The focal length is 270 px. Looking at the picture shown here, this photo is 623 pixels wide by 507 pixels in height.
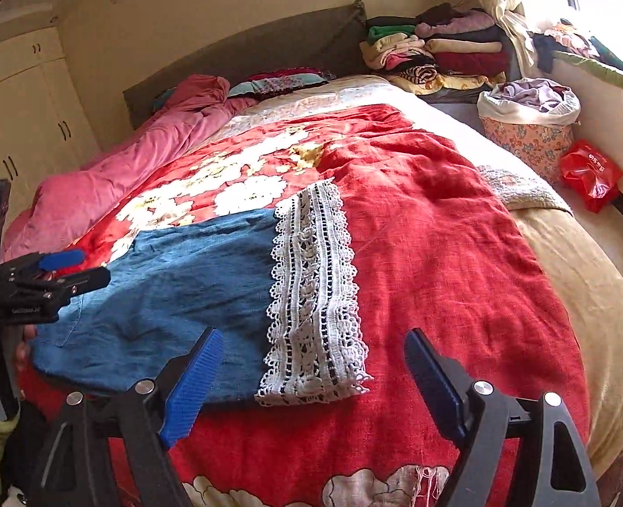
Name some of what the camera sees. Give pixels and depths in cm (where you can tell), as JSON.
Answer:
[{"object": "floral laundry basket", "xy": [529, 120]}, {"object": "lace hem", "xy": [311, 288]}, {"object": "red bag", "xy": [591, 173]}, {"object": "wardrobe", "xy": [14, 115]}, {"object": "pants", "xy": [183, 288], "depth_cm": 23.5}]

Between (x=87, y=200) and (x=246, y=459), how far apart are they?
75.6cm

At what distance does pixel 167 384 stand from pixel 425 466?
0.13m

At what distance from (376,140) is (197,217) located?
27.1 centimetres

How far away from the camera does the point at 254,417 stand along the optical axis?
14.6 cm

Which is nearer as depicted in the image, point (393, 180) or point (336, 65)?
point (393, 180)

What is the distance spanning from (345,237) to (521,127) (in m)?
1.28

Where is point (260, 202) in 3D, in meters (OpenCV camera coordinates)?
(-0.068, -0.068, 0.355)

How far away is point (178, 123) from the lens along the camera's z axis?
94.6 centimetres

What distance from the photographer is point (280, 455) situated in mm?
125

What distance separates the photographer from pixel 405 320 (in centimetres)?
16.7

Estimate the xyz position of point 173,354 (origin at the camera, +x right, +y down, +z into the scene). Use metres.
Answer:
(-0.108, 0.078, 0.183)

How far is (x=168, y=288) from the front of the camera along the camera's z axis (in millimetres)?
242

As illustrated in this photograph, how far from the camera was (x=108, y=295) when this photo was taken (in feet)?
0.89

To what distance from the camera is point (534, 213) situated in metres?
0.22

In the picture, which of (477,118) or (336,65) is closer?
(477,118)

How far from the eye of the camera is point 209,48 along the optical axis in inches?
63.45

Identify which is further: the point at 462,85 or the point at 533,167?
the point at 462,85
